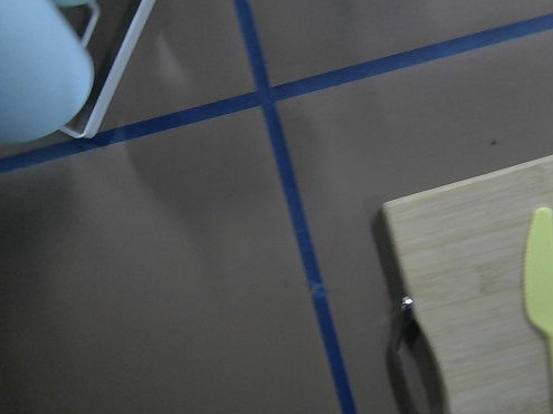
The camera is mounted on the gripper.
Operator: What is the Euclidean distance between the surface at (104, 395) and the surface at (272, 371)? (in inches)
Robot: 4.7 inches
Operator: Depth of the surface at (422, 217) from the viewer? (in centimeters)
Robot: 32.8 centimeters
